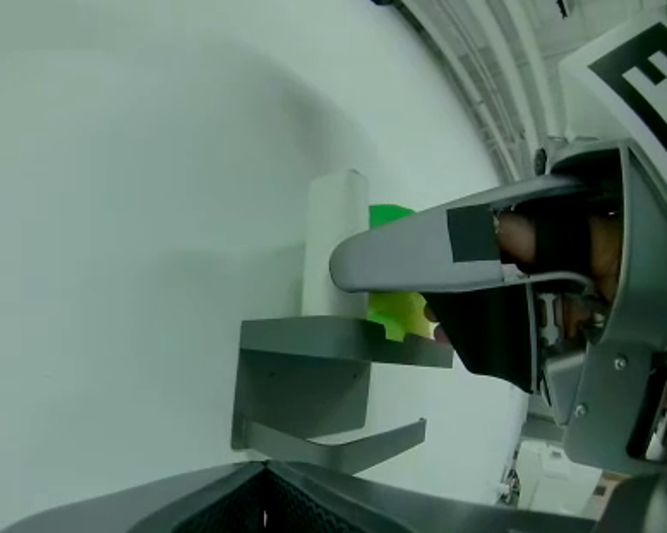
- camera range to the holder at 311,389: 20.7 cm.
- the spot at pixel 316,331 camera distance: 12.3 cm.
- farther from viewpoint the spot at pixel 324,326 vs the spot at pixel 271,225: The spot at pixel 271,225.
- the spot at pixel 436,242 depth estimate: 9.0 cm.
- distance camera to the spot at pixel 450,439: 44.4 cm.
